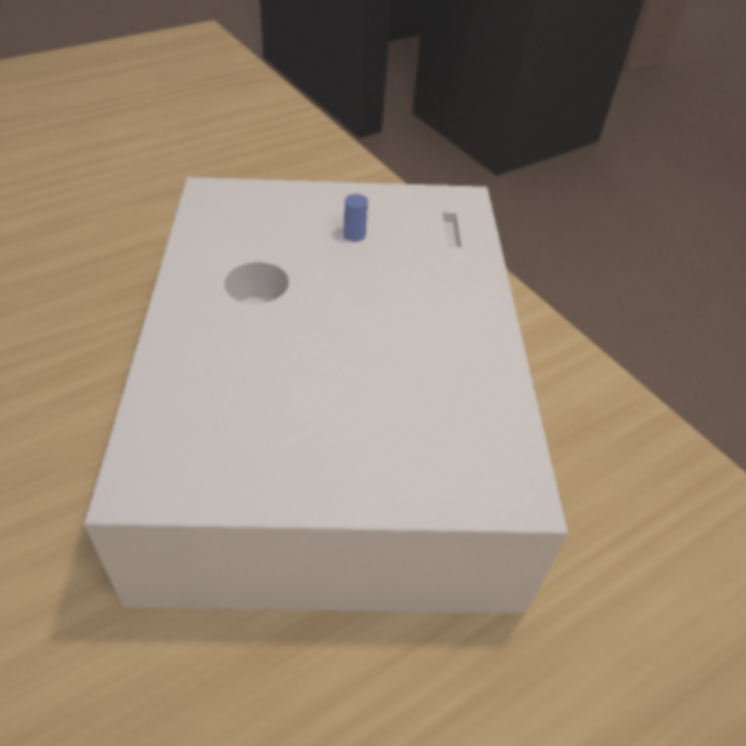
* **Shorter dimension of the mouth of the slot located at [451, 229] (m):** 0.007
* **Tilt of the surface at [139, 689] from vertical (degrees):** 90
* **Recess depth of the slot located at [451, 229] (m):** 0.006
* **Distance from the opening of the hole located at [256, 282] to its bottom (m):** 0.020
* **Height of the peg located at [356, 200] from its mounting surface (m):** 0.019
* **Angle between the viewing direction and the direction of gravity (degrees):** 43
